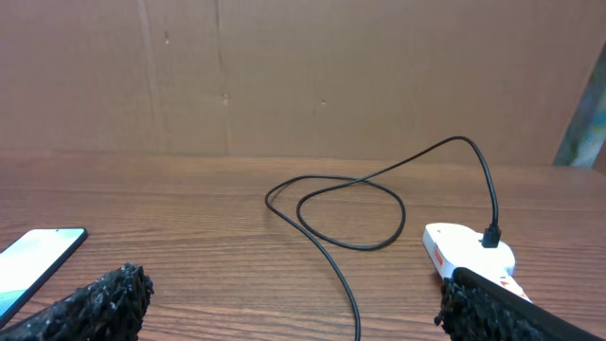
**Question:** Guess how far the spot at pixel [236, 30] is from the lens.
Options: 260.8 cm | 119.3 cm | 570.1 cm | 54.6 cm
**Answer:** 54.6 cm

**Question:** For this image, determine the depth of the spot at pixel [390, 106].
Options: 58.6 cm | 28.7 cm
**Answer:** 58.6 cm

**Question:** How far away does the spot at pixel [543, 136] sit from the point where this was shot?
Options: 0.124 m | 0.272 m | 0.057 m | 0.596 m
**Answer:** 0.596 m

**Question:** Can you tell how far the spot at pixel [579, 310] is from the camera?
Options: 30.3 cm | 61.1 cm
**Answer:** 30.3 cm

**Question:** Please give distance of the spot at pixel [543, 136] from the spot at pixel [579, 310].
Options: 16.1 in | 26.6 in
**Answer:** 16.1 in

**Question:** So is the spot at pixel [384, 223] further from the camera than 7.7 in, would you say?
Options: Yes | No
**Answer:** Yes

